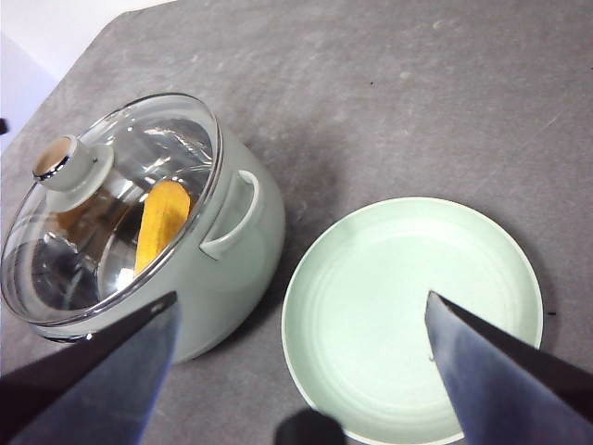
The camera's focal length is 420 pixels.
Centering the claw on the pale green plate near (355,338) means moving it 44 mm to the right and 147 mm down.
Seen from the wrist camera, the corn is offset from the fingertips by 136 mm to the left.
To grasp the lid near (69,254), the jaws have to slide left.
Along the gripper's pointing direction, the lid lies ahead of the fingertips by 264 mm.
The corn lies ahead of the gripper tips, along the gripper axis, by 274 mm.
